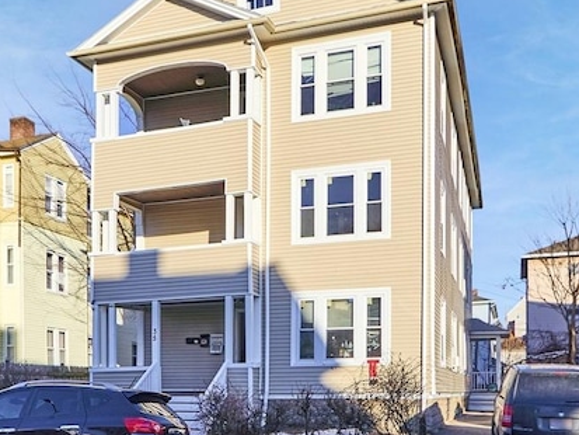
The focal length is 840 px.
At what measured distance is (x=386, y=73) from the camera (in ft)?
64.7

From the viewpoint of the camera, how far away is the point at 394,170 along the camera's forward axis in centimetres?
1950

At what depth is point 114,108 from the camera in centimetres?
2191

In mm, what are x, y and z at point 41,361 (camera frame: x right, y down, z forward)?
(-9924, 5748, 33343)

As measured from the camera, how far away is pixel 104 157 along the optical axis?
2134 centimetres

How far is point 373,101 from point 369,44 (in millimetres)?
1371

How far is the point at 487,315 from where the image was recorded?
198 feet

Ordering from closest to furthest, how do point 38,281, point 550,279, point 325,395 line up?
point 325,395, point 38,281, point 550,279

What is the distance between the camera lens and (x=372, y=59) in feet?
65.8

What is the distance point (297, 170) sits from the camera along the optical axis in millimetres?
20420

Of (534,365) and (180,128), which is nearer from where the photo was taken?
(534,365)

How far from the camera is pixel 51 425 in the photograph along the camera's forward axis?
35.7 feet

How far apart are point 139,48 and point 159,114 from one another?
2.47 metres

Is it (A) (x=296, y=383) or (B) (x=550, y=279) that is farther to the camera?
(B) (x=550, y=279)

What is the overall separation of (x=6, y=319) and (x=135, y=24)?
51.8 feet

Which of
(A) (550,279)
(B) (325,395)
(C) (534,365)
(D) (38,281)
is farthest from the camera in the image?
(A) (550,279)

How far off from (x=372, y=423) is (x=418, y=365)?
3741mm

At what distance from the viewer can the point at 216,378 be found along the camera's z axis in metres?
18.9

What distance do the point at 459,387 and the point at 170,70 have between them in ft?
43.6

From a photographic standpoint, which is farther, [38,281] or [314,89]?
[38,281]

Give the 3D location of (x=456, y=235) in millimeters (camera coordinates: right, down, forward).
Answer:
(5242, 548, 26713)

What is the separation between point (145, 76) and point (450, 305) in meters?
10.8

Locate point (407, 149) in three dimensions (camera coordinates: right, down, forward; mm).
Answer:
(2699, -1563, 19423)
